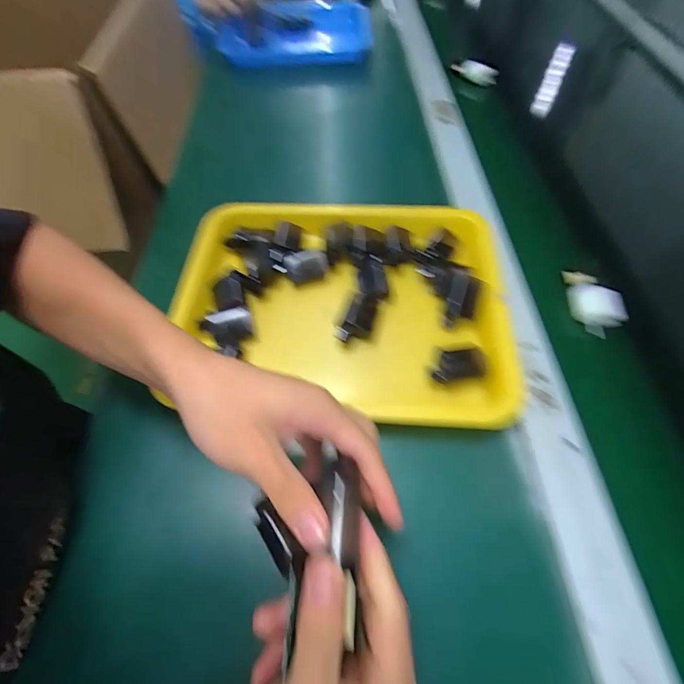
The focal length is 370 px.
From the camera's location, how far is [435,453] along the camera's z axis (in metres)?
0.337

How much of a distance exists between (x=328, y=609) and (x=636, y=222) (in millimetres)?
1757

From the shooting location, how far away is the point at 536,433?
33.4cm

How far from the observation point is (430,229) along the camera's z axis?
43.7cm

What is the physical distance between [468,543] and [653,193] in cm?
158.9

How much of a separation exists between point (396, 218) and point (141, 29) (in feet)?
2.118

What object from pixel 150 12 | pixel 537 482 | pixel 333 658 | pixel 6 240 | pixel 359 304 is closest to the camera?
pixel 333 658

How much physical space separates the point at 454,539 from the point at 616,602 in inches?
4.61

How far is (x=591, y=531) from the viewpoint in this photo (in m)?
0.297

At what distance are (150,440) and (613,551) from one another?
418mm

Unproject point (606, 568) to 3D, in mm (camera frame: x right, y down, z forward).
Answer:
(205, 175, 283)

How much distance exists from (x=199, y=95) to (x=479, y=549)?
0.970 meters

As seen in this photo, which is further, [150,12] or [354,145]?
[354,145]

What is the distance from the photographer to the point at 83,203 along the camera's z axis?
23.89 inches

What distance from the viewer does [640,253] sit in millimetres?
1371

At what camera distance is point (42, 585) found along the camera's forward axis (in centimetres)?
26.1

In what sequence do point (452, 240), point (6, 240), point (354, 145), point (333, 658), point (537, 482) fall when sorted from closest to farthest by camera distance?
1. point (333, 658)
2. point (6, 240)
3. point (537, 482)
4. point (452, 240)
5. point (354, 145)

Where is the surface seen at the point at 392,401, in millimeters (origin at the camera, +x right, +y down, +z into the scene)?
(44, 52, 316)

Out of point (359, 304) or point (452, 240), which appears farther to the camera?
point (452, 240)

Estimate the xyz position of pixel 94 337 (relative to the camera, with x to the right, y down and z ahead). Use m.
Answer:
(-0.167, -0.003, 0.247)

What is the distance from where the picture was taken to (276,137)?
0.894m

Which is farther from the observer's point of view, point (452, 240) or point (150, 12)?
point (150, 12)

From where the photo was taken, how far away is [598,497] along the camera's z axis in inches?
12.00
